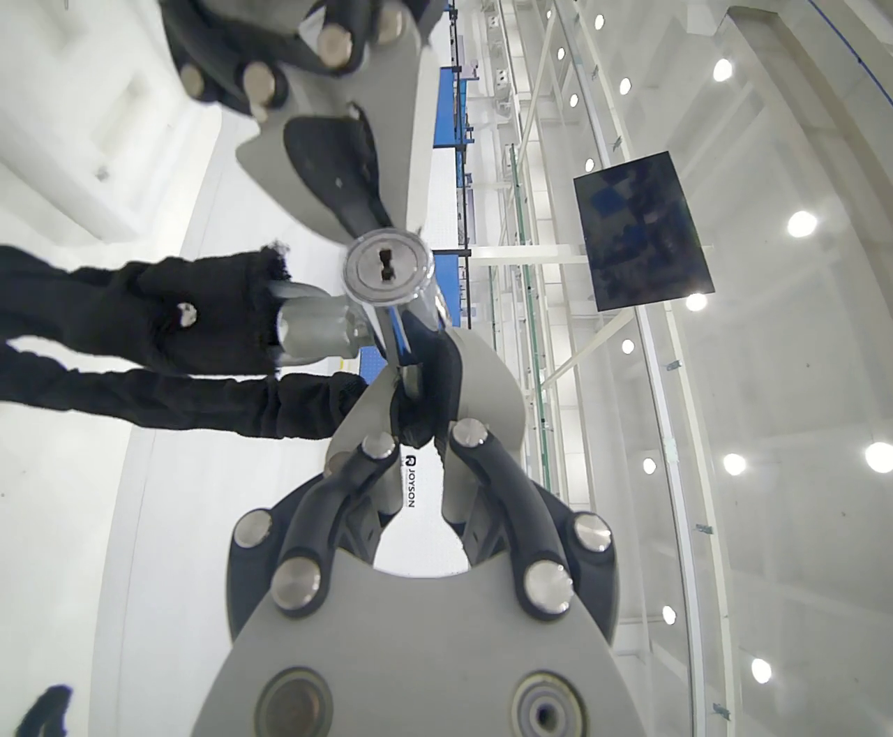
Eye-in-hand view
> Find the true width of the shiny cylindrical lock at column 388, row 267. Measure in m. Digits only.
0.019
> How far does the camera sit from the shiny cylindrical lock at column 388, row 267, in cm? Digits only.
7.6
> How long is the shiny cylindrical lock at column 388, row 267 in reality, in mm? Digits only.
33
